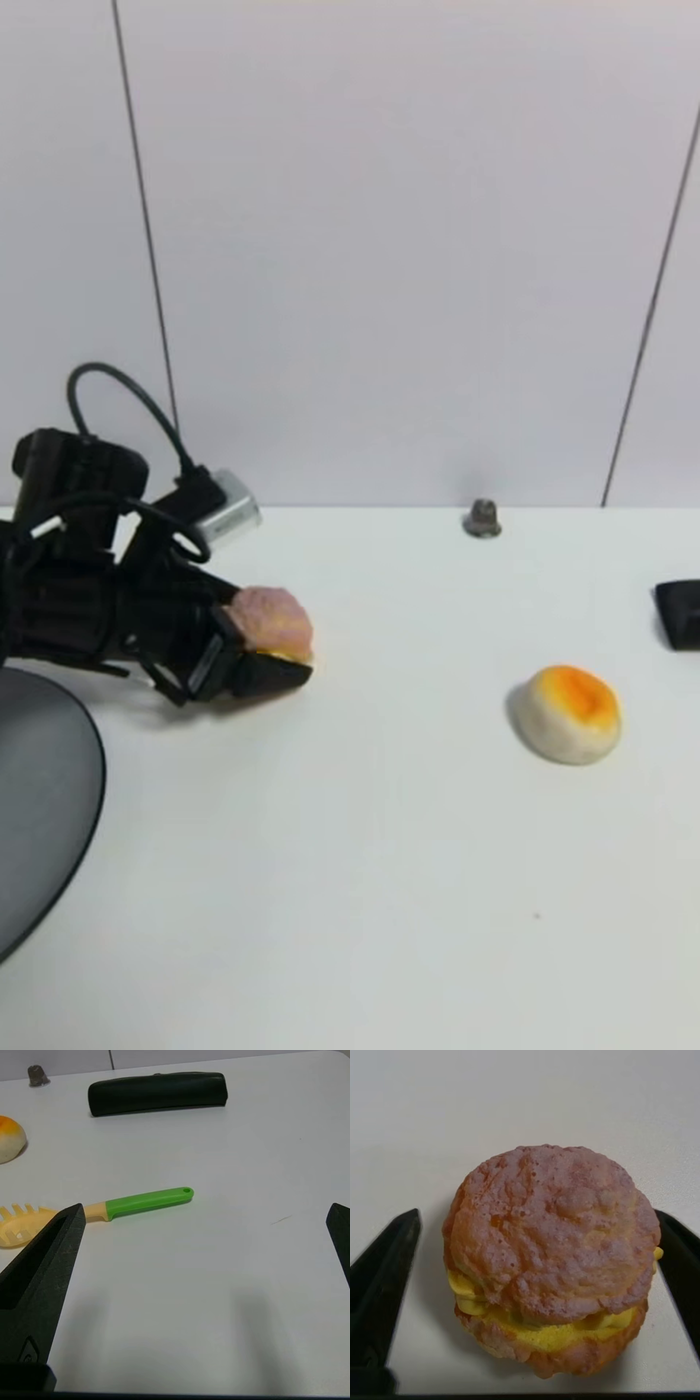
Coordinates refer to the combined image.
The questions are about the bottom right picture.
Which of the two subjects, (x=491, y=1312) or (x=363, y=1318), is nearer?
(x=363, y=1318)

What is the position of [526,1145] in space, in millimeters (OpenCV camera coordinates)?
(1, -39, 154)

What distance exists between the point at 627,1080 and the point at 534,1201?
0.121 meters

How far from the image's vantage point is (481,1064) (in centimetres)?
16.4

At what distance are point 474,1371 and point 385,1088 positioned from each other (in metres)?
0.146

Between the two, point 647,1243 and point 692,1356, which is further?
point 692,1356

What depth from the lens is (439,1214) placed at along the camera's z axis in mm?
145

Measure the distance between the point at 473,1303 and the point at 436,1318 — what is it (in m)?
0.049

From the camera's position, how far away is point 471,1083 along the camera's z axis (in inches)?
6.36

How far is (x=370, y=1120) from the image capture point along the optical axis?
15.4cm

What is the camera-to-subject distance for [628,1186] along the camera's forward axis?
8.5 cm

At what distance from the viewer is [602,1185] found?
0.268 ft

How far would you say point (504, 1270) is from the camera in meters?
0.080

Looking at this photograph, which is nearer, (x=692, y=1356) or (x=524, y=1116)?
(x=692, y=1356)

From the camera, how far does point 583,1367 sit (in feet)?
0.312

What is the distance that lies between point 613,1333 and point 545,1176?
0.168 feet

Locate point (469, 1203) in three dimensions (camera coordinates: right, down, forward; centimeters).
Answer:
(-1.5, -0.6, 8.5)
